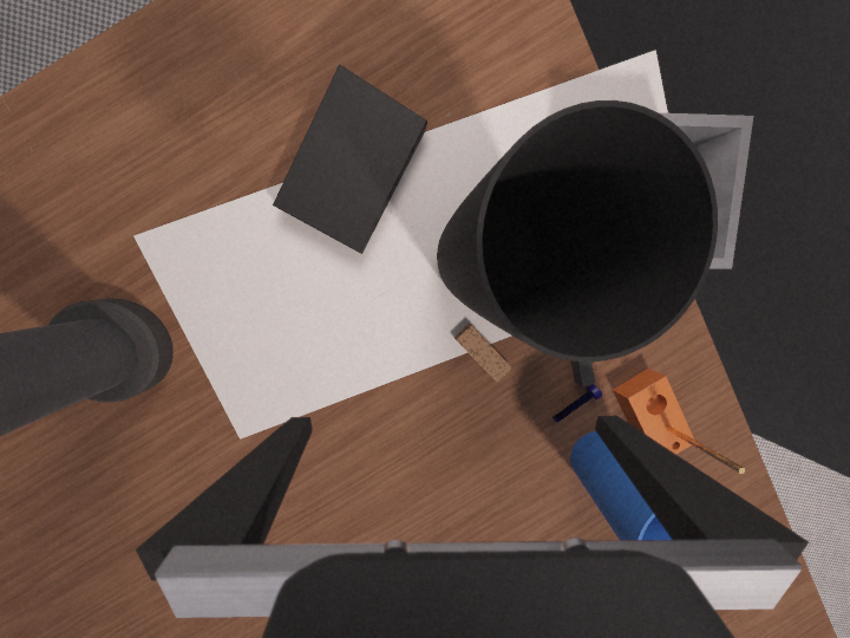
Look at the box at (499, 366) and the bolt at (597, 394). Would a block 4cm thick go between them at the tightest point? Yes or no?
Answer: Yes
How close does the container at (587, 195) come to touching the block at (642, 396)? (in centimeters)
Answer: Approximately 15cm
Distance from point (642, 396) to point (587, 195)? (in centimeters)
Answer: Approximately 22cm
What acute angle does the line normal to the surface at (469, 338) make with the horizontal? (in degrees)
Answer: Approximately 89 deg
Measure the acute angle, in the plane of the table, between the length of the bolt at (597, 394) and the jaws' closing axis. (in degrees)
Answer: Approximately 36 deg
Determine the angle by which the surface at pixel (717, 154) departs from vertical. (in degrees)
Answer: Approximately 0 deg
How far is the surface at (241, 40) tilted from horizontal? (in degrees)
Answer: Approximately 0 deg
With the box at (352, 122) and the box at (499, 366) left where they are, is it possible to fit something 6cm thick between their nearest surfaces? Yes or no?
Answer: Yes
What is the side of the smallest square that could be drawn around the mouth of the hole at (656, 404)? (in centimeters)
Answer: Approximately 2cm
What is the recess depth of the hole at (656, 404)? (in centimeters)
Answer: Approximately 1cm
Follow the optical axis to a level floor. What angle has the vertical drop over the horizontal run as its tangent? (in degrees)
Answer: Approximately 80 deg
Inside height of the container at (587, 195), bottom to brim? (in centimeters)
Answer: Approximately 16cm
